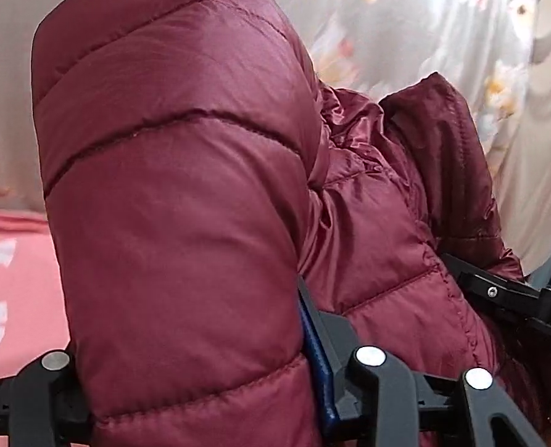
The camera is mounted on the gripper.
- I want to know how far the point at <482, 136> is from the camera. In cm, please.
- 95.1 centimeters
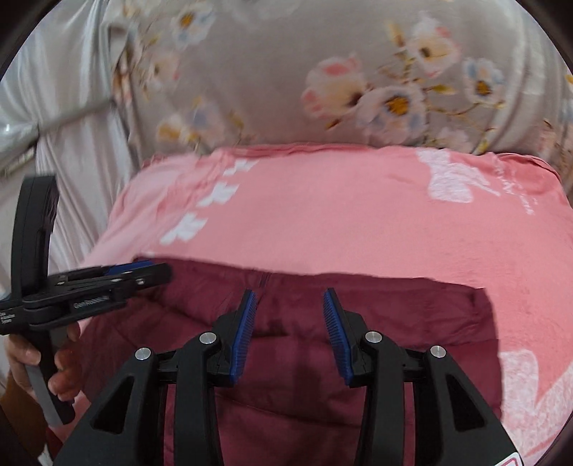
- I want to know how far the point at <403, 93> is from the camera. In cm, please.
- 43.1 centimeters
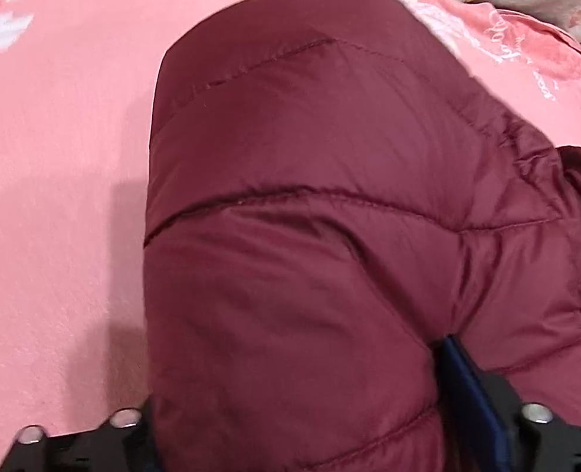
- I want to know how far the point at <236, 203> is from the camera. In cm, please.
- 9.7 centimeters
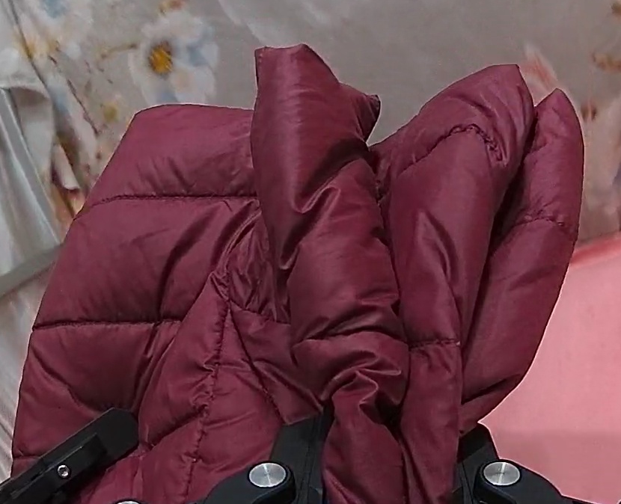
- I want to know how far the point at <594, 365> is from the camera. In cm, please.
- 39.2 centimeters
